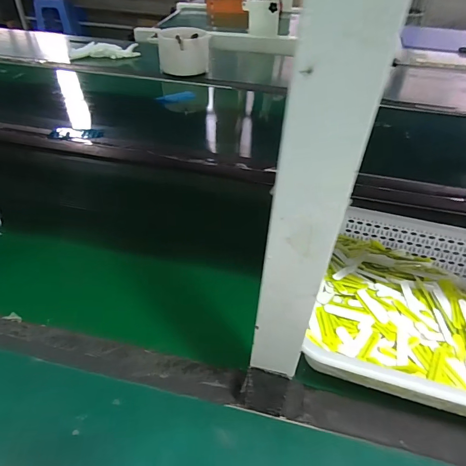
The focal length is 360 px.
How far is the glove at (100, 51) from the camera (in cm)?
129.3
